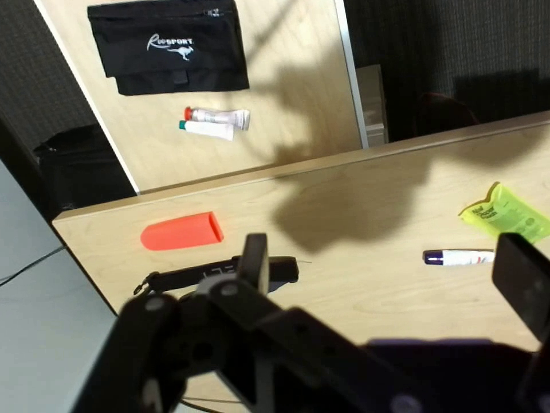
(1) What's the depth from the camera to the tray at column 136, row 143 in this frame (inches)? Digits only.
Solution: 23.3
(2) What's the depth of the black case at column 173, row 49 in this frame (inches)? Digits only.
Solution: 19.6
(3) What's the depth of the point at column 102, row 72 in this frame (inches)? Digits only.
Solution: 21.4
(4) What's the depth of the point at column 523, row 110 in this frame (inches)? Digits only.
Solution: 45.0
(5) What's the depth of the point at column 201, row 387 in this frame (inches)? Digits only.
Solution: 30.7
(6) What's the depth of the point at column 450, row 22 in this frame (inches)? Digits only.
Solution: 41.5
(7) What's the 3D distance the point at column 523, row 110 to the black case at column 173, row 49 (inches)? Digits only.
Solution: 41.3
